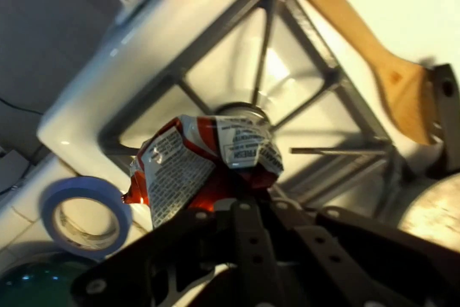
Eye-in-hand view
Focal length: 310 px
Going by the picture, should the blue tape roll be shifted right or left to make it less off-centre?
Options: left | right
right
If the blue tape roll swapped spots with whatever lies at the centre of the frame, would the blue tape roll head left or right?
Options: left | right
right
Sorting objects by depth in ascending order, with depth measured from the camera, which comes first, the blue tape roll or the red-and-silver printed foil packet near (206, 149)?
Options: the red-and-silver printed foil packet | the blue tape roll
the red-and-silver printed foil packet
